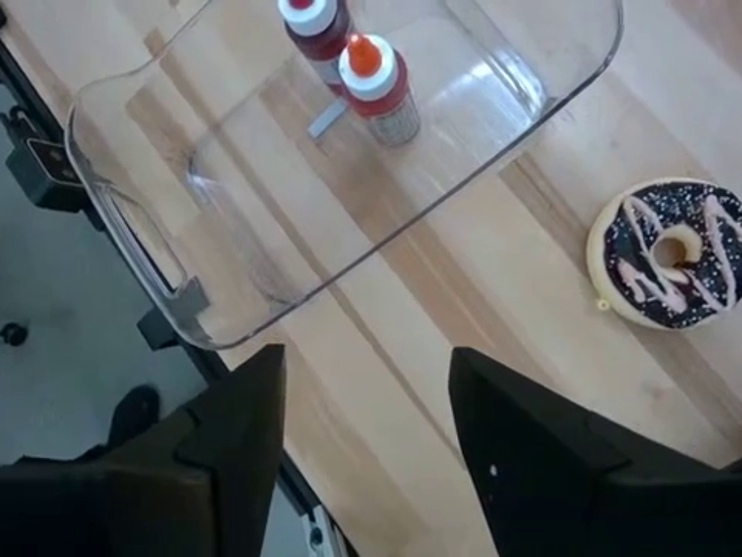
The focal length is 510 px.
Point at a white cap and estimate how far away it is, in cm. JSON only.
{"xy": [306, 25], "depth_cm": 25.3}
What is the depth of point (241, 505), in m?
0.072
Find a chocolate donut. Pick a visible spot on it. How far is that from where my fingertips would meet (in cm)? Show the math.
Where the fingertips would meet: at (371, 367), depth ≈ 10.9 cm
Chocolate donut: at (680, 209), depth ≈ 26.8 cm
Forward = object depth - fingertip depth = 26.8 - 10.9 = 15.9 cm
Right of the fingertips ≈ 18.1 cm
Down from the fingertips ≈ -5.7 cm
Straight-line distance = √(forward² + right² + down²) = √(15.9² + 18.1² + (-5.7)²) = 24.8 cm
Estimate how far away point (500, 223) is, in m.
0.321
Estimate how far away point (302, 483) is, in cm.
36.5
